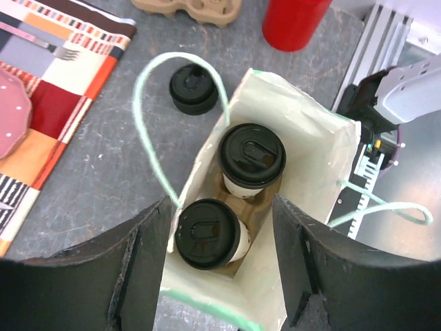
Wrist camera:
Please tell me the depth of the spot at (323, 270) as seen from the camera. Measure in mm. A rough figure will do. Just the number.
72
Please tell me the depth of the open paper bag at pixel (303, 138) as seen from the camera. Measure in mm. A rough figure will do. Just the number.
324
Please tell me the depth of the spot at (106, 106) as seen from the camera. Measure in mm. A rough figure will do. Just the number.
508
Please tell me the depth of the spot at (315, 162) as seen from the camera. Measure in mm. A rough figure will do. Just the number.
307
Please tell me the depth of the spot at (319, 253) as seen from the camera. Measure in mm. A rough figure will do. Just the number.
76
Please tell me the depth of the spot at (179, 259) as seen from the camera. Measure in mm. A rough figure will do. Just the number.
352
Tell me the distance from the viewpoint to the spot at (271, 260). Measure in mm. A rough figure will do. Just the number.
308
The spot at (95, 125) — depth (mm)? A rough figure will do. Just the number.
499
